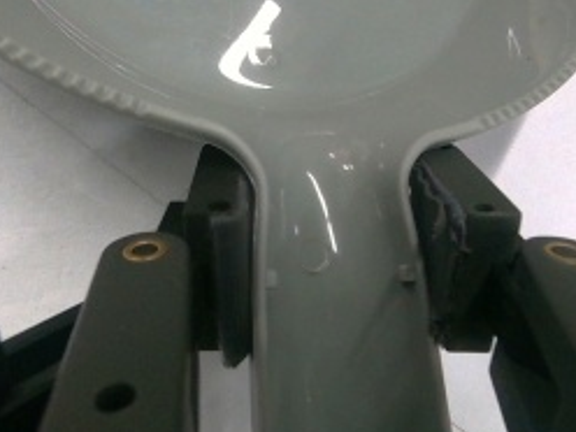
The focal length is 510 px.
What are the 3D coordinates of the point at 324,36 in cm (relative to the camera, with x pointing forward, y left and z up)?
(12.5, -0.9, 4.4)

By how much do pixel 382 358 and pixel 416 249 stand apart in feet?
0.07

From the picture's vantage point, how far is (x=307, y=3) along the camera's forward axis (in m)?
0.13

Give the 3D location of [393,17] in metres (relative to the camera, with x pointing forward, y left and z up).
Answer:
(0.132, -0.028, 0.052)

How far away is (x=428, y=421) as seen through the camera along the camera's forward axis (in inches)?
3.04

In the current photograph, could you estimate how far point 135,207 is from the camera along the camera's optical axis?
115 mm

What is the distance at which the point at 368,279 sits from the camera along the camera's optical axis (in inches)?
3.48

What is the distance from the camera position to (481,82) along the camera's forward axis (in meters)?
0.11

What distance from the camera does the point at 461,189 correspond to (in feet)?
0.27

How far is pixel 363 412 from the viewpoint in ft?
0.26

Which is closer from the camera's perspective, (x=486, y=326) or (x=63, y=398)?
(x=63, y=398)

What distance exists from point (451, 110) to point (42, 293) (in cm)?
9.5

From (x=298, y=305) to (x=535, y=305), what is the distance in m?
0.04

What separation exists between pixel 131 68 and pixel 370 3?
6.4 cm

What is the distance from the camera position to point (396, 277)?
89 millimetres

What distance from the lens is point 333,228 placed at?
0.09 meters

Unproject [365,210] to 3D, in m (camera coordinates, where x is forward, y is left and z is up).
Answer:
(0.095, -0.015, 0.001)

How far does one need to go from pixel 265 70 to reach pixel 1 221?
0.07m

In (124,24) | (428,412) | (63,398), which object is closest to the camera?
(63,398)

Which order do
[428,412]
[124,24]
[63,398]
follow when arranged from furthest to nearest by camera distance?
[124,24]
[428,412]
[63,398]

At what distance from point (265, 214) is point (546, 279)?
0.04 metres

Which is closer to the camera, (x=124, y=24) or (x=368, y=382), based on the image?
(x=368, y=382)

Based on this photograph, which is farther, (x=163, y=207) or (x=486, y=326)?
(x=163, y=207)
